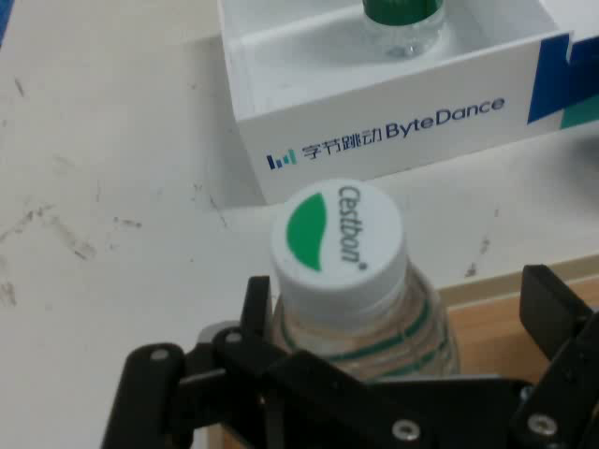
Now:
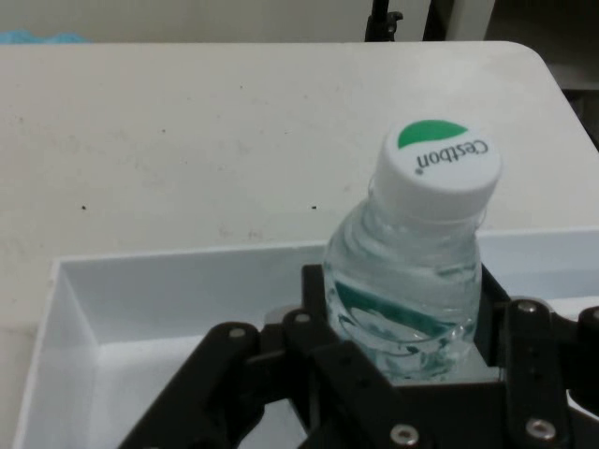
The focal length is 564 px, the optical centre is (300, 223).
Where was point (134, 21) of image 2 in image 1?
out of view
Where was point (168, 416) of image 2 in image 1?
on the gripper
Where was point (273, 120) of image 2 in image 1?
out of view
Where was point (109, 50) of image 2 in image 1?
out of view
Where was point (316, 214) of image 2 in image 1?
out of view
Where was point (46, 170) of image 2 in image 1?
out of view
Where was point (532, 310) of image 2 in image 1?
on the gripper
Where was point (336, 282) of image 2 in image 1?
out of view
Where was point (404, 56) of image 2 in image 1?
out of view
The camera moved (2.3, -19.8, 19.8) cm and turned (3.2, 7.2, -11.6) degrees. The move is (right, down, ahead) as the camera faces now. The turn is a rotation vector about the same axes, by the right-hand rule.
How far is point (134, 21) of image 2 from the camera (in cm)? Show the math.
Same point in image 1: out of view, so can't triangulate
Depth ≈ 93.4 cm
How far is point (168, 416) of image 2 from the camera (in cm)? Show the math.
Same point in image 1: it moves with the camera, so can't triangulate
Depth ≈ 10.7 cm
